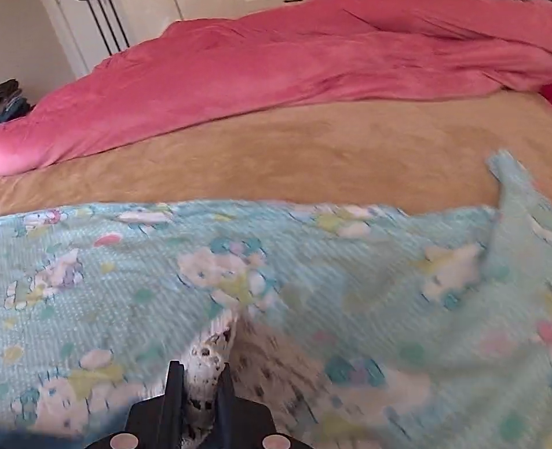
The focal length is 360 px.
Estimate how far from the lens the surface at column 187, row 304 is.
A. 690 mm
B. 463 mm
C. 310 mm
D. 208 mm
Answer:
C
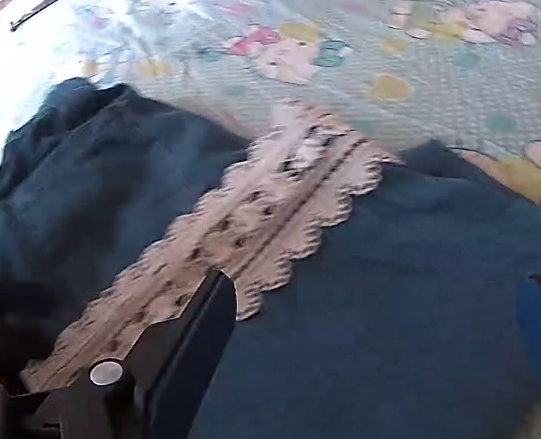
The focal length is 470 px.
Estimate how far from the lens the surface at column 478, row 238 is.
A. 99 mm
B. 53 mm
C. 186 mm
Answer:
C
